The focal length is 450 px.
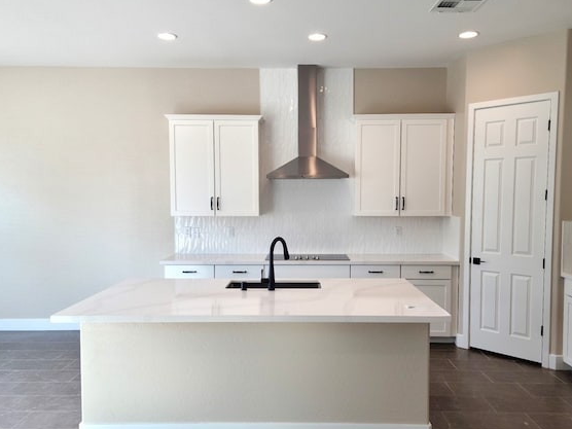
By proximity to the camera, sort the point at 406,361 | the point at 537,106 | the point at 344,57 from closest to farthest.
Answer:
the point at 406,361, the point at 537,106, the point at 344,57

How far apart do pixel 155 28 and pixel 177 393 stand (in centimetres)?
285

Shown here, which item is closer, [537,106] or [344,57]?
[537,106]

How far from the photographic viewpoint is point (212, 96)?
4987mm

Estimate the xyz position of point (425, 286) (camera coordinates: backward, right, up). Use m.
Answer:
(-4.47, 1.40, -0.72)

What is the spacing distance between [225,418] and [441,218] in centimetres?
334

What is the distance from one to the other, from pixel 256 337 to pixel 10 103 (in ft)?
13.5

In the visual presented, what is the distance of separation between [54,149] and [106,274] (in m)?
1.48

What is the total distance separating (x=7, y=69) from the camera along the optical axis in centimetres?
495

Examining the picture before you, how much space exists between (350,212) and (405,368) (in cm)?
257

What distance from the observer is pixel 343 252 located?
5.07m

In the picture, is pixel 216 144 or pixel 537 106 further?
pixel 216 144

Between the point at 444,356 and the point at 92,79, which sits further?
the point at 92,79

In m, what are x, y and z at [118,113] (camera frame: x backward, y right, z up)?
(-4.98, -1.83, 1.10)

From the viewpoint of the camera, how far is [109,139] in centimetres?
499

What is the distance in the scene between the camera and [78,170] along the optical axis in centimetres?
500

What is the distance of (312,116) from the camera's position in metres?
4.91

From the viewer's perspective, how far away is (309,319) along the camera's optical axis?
2290mm

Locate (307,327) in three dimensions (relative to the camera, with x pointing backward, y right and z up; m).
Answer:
(-2.68, 0.13, -0.68)

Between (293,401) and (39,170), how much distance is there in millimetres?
3941

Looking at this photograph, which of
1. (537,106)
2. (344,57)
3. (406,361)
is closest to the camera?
(406,361)

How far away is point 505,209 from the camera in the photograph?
13.3ft

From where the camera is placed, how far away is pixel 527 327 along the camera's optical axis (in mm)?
3950
